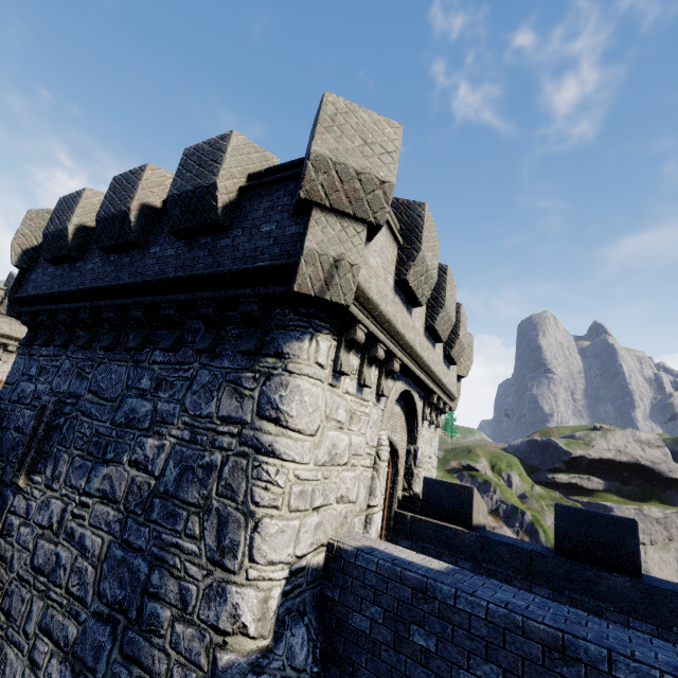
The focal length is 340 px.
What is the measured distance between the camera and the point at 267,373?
517 centimetres

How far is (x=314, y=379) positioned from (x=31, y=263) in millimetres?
9956

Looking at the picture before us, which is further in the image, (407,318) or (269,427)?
(407,318)

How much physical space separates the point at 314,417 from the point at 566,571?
606 centimetres

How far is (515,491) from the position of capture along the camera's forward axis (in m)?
60.8

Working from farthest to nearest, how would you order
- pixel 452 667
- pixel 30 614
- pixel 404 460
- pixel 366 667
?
pixel 404 460, pixel 30 614, pixel 366 667, pixel 452 667

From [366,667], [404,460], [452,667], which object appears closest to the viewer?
[452,667]

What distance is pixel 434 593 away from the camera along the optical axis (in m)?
4.35

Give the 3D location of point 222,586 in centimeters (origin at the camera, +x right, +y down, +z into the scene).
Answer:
(-149, 317, 434)

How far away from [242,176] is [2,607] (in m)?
8.96

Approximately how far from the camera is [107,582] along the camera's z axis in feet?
17.1

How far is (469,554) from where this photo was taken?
25.2ft

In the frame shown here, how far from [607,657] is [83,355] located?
1000cm

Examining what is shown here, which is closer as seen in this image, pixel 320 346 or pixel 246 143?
pixel 320 346

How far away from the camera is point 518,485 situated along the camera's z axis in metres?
61.5

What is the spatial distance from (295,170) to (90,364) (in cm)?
615

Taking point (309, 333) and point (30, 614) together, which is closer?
point (309, 333)

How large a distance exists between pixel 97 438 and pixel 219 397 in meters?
3.08

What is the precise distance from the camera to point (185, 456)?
211 inches

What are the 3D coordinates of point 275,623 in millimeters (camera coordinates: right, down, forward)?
(-808, 3645, 4344)

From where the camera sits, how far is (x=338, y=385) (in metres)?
5.79

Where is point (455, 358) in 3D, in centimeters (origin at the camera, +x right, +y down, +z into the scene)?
(389, 66, 1136)

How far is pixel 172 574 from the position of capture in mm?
4742
